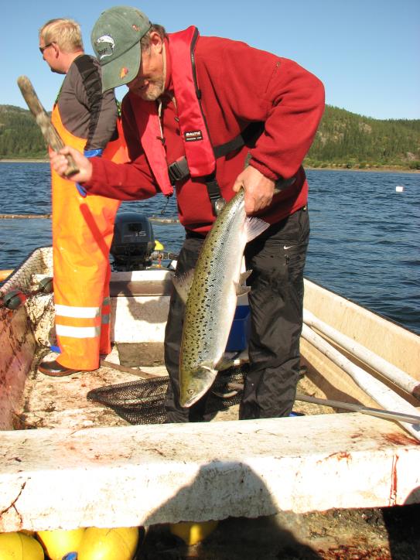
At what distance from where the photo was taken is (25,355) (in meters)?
4.84

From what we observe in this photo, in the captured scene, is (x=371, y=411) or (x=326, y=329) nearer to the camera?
(x=371, y=411)

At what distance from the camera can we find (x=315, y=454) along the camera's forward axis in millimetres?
2391

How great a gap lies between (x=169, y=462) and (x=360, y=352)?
1.99 metres

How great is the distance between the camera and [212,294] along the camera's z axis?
271cm

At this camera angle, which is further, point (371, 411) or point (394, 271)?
point (394, 271)

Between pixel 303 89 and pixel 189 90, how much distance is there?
0.63 meters

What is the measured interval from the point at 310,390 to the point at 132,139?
2768mm

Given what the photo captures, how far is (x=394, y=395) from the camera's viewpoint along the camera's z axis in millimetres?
3068

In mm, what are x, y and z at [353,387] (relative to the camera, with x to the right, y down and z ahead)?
(1186, 894, 4234)

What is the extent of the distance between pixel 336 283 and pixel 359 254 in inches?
165

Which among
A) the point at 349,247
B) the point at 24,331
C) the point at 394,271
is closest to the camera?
the point at 24,331

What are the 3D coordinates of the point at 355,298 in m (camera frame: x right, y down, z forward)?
(3.48, 0.44, 12.24)

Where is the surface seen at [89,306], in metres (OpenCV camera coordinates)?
(-1.07, 0.24, 4.52)

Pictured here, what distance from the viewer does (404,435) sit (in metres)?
2.62

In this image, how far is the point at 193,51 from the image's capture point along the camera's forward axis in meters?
2.89

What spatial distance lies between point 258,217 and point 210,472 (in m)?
1.47

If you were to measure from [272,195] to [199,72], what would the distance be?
84cm

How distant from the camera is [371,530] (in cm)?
285

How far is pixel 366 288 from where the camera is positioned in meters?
12.9

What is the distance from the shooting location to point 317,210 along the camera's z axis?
1153 inches

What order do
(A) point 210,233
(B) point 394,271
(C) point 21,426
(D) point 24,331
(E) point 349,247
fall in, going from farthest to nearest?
(E) point 349,247 → (B) point 394,271 → (D) point 24,331 → (C) point 21,426 → (A) point 210,233

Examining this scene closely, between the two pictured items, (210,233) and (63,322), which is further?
(63,322)
